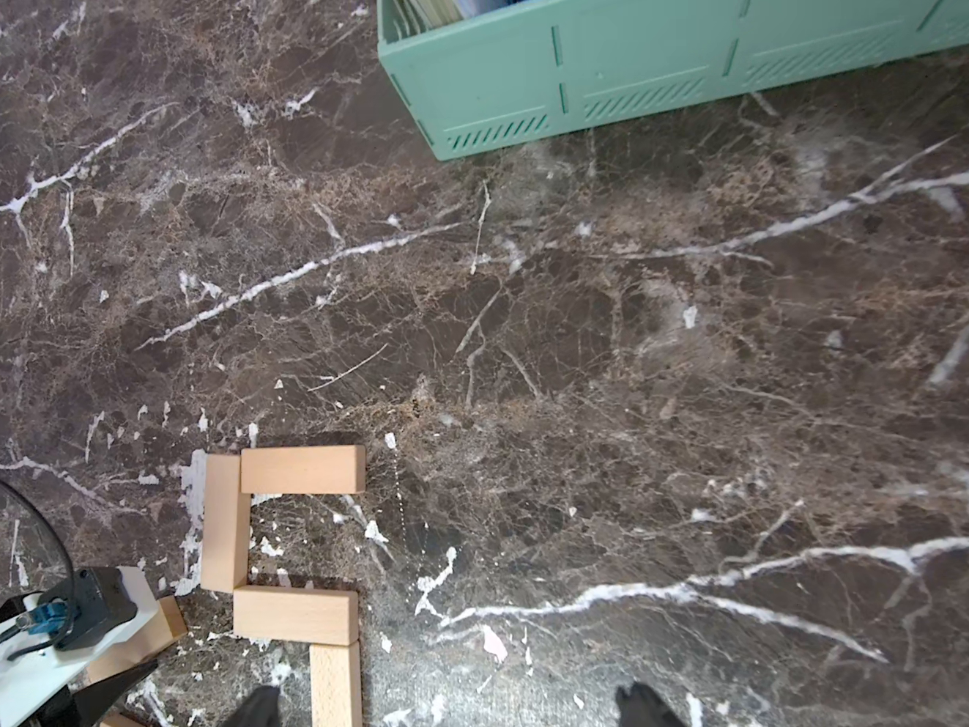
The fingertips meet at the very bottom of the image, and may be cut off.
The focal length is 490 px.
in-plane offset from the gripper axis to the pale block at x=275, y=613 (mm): left 118 and down 160
